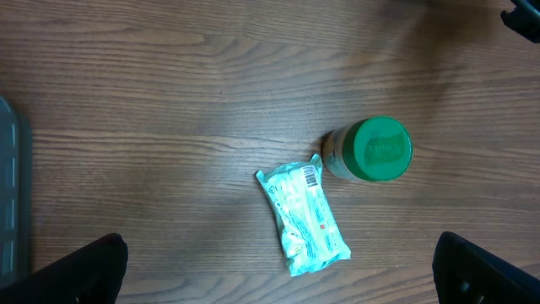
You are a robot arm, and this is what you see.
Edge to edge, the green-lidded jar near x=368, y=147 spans 5.9 cm.
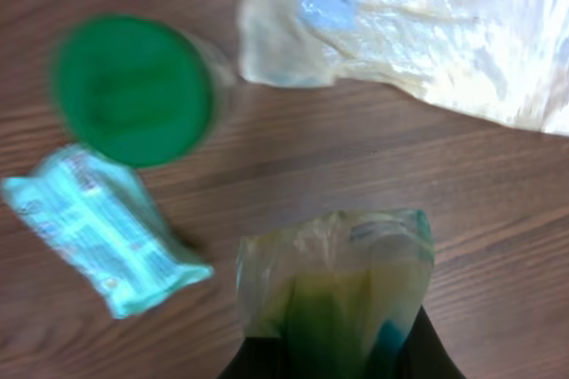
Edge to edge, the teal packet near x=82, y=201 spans 6.9 cm.
